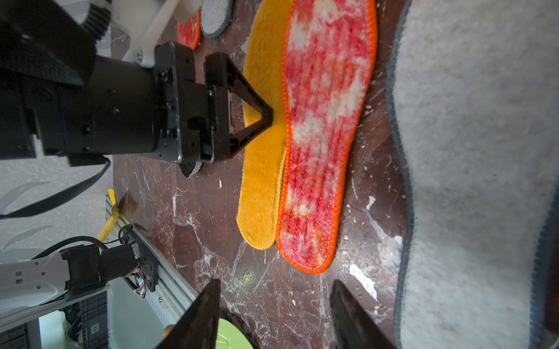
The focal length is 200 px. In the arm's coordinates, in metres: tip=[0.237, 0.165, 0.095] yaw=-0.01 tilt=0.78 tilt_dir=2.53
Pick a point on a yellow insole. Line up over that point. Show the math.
Yellow insole: at (265, 150)
Going straight down, the gripper lands at: (340, 236)
Gap right in the image ≈ -0.077 m
Gap up in the image ≈ 0.068 m
Image right, in the arm's axes = (cos(yaw), sin(yaw)) = (cos(-0.01), sin(-0.01)) = (1.000, -0.010)
Image up, in the arm's axes = (-sin(yaw), cos(yaw)) = (0.010, 1.000)
Move = gap right · image right + gap up · image up = -0.077 · (1.000, -0.010) + 0.068 · (0.010, 1.000) = (-0.076, 0.069) m
Goal = tip + move = (0.237, 0.165) + (-0.076, 0.069) = (0.161, 0.234) m
Length of the move = √((-0.076)² + 0.069²) = 0.103 m
Already lined up (within 0.02 m)? 0.103 ≥ 0.02, so no
